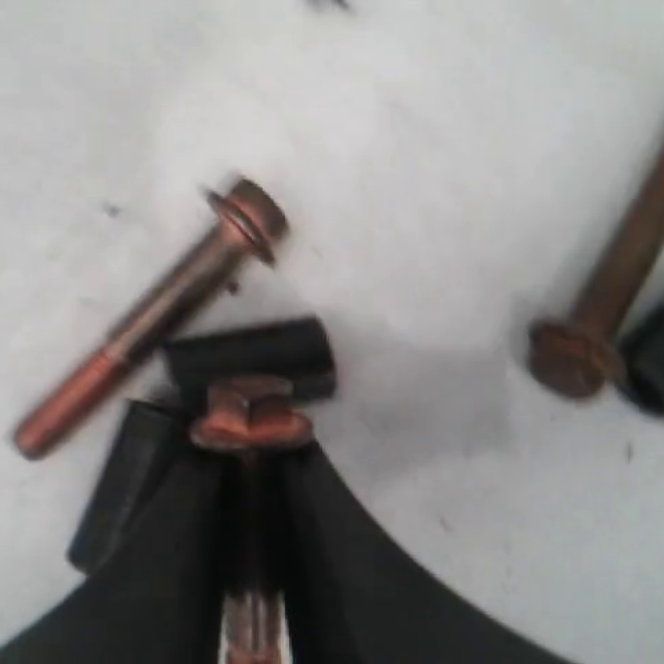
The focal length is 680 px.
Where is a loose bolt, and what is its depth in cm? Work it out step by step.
Pixel: (161, 316)
Edge pixels: (74, 429), (266, 193)
Size in the image = sqrt((266 - 74)^2 + (429 - 193)^2) = 304 px
True size: about 6.2 cm
Depth = focal length * true size / size in the image = 680 * 6.2 / 304 = 13.9 cm
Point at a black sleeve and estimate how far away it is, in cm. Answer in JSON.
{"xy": [252, 357], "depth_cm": 13.3}
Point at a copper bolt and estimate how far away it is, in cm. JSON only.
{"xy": [249, 419], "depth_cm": 10.9}
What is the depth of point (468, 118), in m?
0.149
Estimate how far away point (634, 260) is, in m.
0.137
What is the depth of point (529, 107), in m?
0.149
